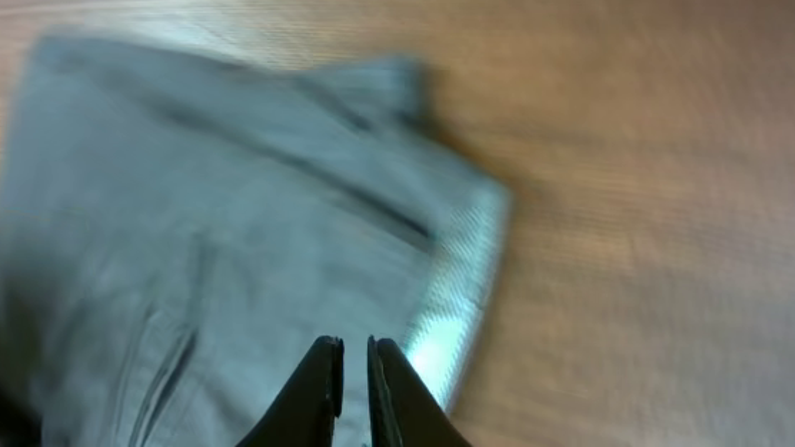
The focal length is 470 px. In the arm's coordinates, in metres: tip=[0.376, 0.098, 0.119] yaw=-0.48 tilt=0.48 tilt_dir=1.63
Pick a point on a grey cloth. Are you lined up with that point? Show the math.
Grey cloth: pixel (236, 212)
Where the gripper would land: (426, 256)
Gap right in the picture: about -0.101 m
Gap up in the picture: about 0.018 m
Picture right, in the arm's axes = (cos(yaw), sin(yaw)) = (cos(-0.48), sin(-0.48)) = (0.887, -0.462)
Picture up, in the arm's axes = (-sin(yaw), cos(yaw)) = (0.462, 0.887)
Move = gap right * picture right + gap up * picture up = -0.101 * (0.887, -0.462) + 0.018 * (0.462, 0.887) = (-0.081, 0.063) m
Goal = tip + move = (0.376, 0.098) + (-0.081, 0.063) = (0.295, 0.161) m
Length of the move = sqrt((-0.081)^2 + 0.063^2) = 0.103 m
Lined up (within 0.02 m)? 0.103 >= 0.02, so no
